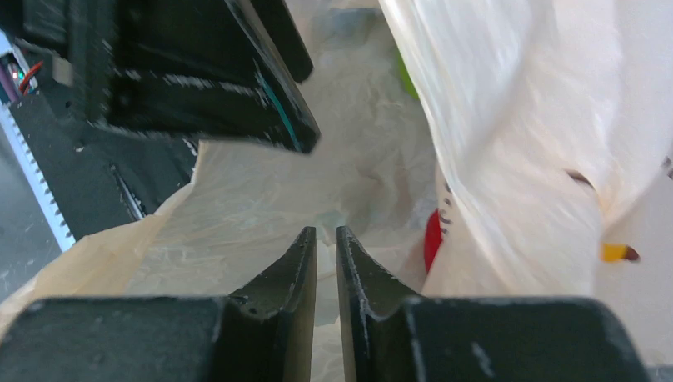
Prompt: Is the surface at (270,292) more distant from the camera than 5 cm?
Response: Yes

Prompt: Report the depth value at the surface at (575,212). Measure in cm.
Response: 15.9 cm, roughly.

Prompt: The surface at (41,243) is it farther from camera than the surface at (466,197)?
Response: Yes

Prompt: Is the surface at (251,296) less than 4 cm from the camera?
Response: No

